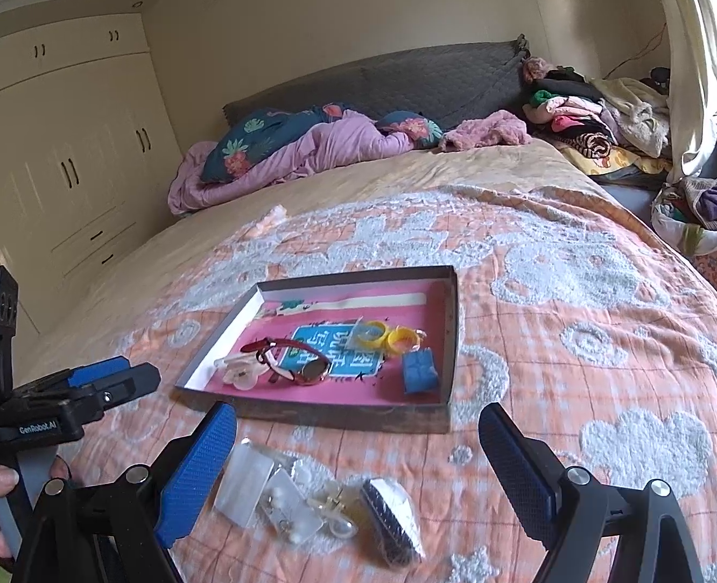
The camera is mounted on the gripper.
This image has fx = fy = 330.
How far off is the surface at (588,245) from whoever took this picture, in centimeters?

44.1cm.

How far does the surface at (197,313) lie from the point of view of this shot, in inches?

20.4in.

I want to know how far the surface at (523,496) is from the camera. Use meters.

0.070m.

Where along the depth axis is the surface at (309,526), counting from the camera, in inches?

7.8in.

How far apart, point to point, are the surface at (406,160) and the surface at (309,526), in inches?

53.9in.

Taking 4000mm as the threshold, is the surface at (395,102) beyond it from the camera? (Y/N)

N.

